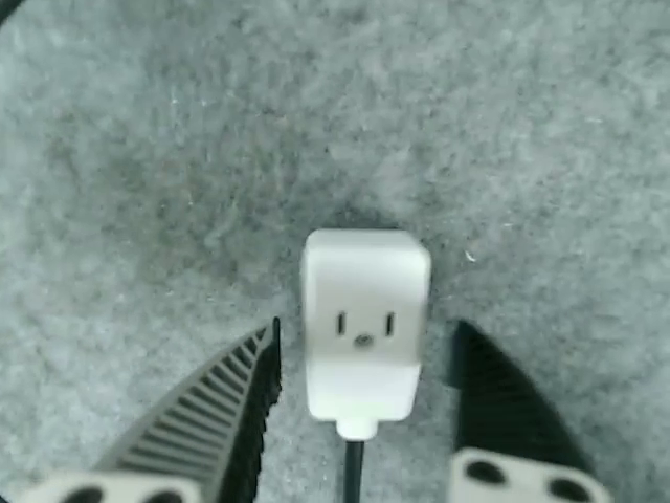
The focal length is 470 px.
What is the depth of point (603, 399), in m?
0.136
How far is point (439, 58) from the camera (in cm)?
11.5
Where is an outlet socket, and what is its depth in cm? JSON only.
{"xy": [365, 315], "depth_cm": 10.8}
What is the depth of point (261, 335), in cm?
11.6
